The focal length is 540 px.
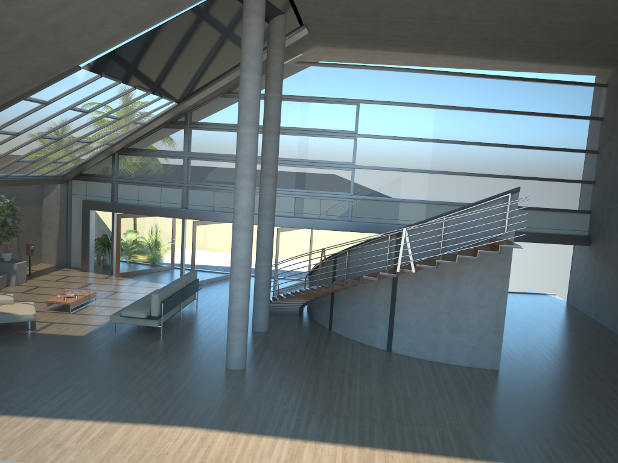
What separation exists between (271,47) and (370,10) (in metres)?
2.24

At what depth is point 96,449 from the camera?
6.82 m

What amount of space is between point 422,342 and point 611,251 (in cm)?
711

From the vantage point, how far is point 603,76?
1585 centimetres

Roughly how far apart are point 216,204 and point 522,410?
33.6 feet

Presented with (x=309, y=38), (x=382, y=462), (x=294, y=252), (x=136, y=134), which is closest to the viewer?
(x=382, y=462)

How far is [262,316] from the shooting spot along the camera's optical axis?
1203cm

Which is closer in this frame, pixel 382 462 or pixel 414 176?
pixel 382 462

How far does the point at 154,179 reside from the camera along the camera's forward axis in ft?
53.5

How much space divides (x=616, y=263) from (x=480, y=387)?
707 centimetres

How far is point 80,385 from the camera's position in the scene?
8.66 metres

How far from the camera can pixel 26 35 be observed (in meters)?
7.66

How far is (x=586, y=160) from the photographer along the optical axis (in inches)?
624

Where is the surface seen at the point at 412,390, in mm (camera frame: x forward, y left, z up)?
(9326, -1804, -2782)

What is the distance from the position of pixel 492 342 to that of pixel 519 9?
6.62m

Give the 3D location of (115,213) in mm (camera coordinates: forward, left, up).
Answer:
(16788, 6067, 558)

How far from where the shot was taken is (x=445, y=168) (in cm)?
1560

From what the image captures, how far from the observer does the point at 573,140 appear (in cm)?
1579

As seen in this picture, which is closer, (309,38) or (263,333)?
(263,333)

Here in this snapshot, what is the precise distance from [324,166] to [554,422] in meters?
9.25

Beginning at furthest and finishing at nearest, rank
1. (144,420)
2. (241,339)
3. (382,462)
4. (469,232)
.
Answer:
(469,232)
(241,339)
(144,420)
(382,462)

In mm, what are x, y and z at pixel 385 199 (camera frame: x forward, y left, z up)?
(15570, -2239, 939)

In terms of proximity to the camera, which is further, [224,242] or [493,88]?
[224,242]
